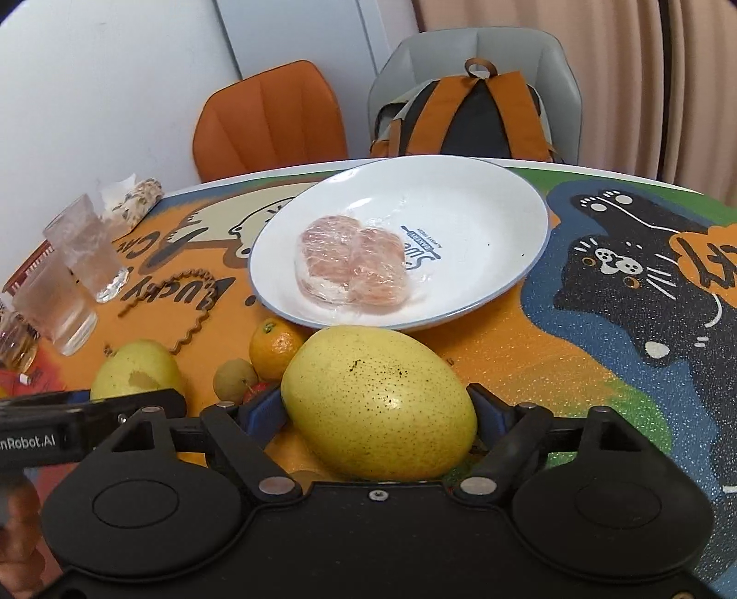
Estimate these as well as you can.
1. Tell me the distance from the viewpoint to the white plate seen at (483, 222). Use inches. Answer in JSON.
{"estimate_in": 9.9}
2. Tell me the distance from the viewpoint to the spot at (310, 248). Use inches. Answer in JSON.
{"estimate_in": 9.4}
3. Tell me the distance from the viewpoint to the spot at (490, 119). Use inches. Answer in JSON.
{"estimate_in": 20.9}
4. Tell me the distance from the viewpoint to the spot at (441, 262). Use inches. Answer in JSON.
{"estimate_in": 9.2}
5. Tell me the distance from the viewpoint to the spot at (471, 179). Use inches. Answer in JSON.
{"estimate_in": 10.5}
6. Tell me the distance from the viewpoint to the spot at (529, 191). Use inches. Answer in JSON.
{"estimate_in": 8.6}
